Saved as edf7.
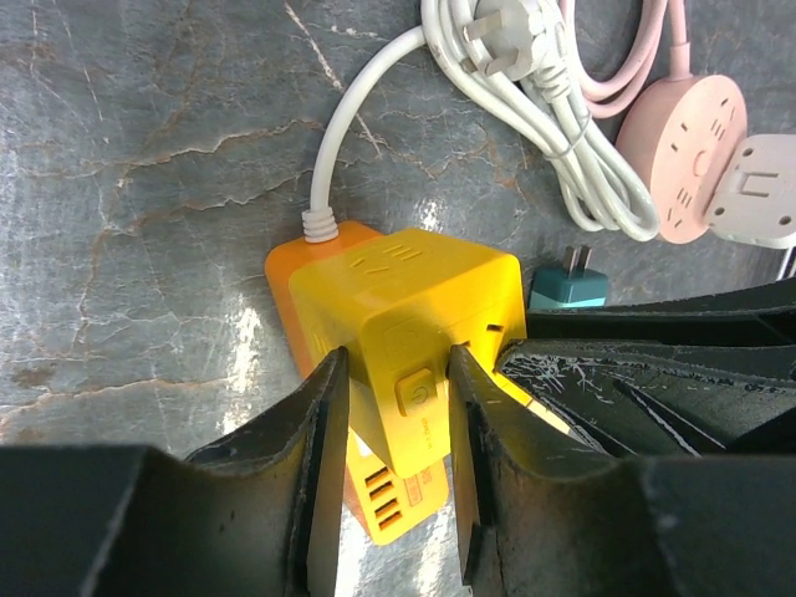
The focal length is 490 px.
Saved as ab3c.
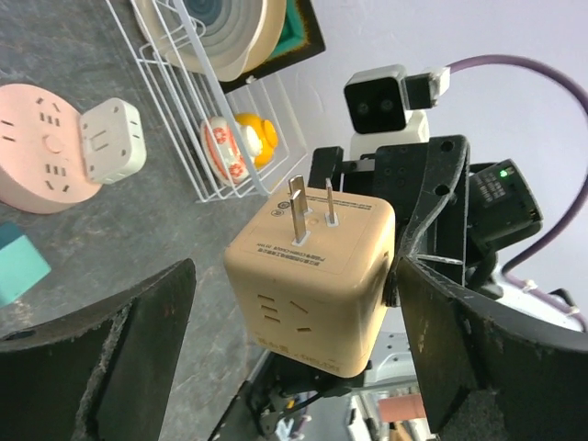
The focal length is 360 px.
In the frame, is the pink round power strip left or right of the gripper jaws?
left
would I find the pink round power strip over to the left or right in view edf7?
right
